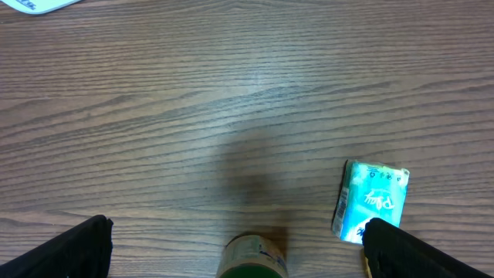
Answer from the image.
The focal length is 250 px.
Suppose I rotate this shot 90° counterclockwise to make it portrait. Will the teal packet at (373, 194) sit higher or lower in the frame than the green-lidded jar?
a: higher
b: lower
a
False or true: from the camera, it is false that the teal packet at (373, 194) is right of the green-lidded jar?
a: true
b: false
b
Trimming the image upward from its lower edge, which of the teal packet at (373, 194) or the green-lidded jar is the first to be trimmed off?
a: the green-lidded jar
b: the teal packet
a
